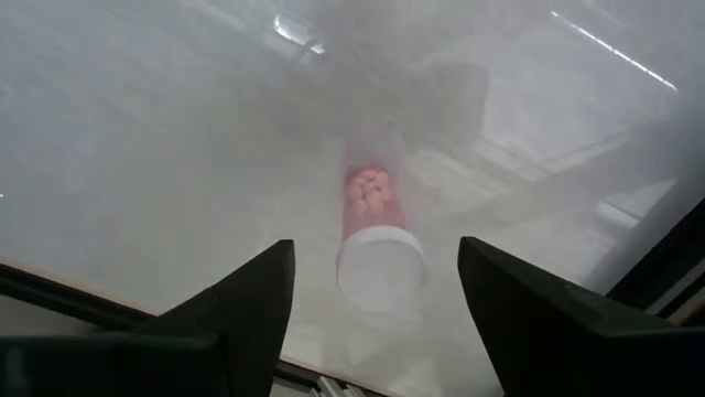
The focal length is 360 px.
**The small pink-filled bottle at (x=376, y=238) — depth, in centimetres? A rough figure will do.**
Depth: 11 centimetres.

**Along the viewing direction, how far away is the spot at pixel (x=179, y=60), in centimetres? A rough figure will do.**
14 centimetres from the camera.

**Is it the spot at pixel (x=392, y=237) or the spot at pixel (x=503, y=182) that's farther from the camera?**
The spot at pixel (x=503, y=182) is more distant.

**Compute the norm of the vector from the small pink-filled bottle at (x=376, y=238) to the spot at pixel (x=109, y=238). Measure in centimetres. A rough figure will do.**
It comes to 15 centimetres.

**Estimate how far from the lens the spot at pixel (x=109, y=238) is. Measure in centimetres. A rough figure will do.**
Around 18 centimetres.

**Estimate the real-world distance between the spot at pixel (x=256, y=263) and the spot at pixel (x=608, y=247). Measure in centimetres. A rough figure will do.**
Close to 17 centimetres.

